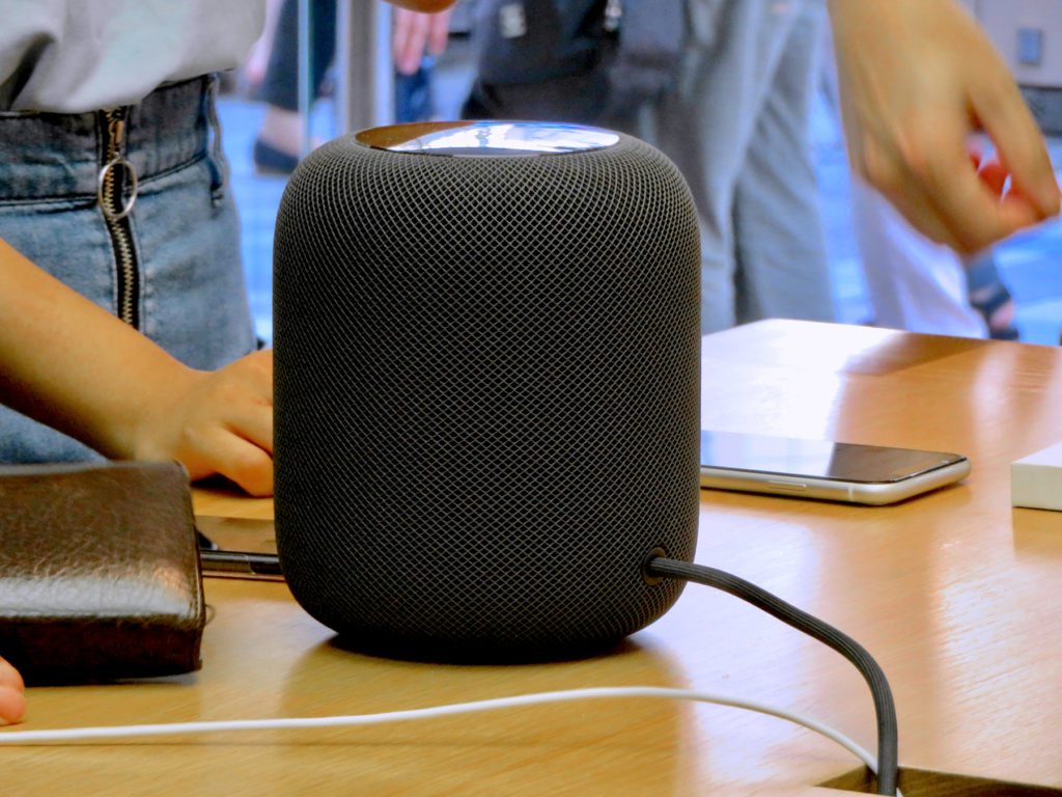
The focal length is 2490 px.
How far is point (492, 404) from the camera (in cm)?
79.7
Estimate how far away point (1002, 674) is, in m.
0.816
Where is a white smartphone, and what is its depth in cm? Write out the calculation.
Position in the image: (825, 469)
Endpoints: (701, 460), (965, 475)
Span in pixels = √((965 − 701)² + (475 − 460)²) = 264 px
Actual span ≈ 10.7 cm
Distance from the camera = focal length × actual span / span in pixels = 2490 × 10.7 / 264 = 100.9 cm
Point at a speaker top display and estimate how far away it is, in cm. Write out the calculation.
Position in the image: (487, 138)
Endpoints: (356, 138), (617, 138)
Span in pixels = 617 − 356 = 261 px
Actual span ≈ 8.7 cm
Distance from the camera = focal length × actual span / span in pixels = 2490 × 8.7 / 261 = 83.0 cm
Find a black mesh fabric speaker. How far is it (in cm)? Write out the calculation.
Position in the image: (486, 386)
Endpoints: (478, 658), (495, 122)
Span in pixels = √((495 − 478)² + (658 − 122)²) = 536 px
Actual span ≈ 17.4 cm
Distance from the camera = focal length × actual span / span in pixels = 2490 × 17.4 / 536 = 80.8 cm
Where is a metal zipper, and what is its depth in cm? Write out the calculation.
Position in the image: (120, 212)
Endpoints: (109, 109), (133, 326)
Span in pixels = √((133 − 109)² + (326 − 109)²) = 218 px
Actual span ≈ 10.3 cm
Distance from the camera = focal length × actual span / span in pixels = 2490 × 10.3 / 218 = 117.6 cm
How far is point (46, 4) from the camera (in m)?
1.117
